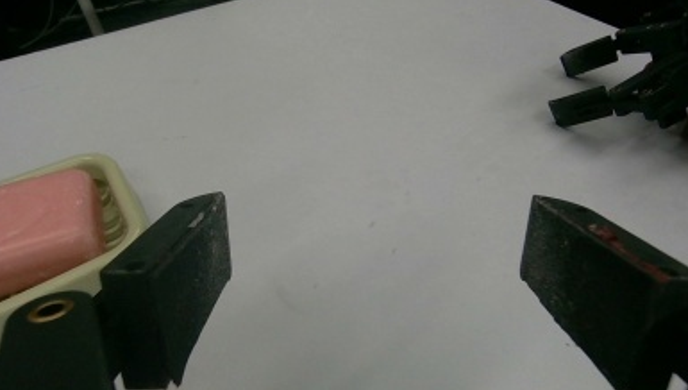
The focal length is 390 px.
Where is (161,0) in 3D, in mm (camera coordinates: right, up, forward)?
(-795, 846, 1653)

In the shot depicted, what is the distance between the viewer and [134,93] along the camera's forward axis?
1.013 ft

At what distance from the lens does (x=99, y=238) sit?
0.609ft

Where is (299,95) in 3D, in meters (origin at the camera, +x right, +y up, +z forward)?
(-0.037, 0.082, 0.320)

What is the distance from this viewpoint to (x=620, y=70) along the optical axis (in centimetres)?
37.2

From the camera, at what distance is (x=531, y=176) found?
0.903 ft

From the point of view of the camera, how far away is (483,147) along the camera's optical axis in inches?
11.48

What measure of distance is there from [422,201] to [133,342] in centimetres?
21.0

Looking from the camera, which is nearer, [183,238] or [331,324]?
[183,238]

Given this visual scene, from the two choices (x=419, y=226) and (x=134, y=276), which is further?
(x=419, y=226)

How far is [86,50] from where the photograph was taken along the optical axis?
0.344m

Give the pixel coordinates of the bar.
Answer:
[27, 228]

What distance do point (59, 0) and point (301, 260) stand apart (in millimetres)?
1656

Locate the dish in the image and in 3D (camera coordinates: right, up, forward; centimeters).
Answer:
(124, 188), at (-12.0, 0.3, 20.7)

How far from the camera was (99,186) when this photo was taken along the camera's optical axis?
0.224m

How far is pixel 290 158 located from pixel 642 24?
1.010 ft

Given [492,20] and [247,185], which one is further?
[492,20]

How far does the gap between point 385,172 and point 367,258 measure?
7.0cm

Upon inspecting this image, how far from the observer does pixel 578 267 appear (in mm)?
78
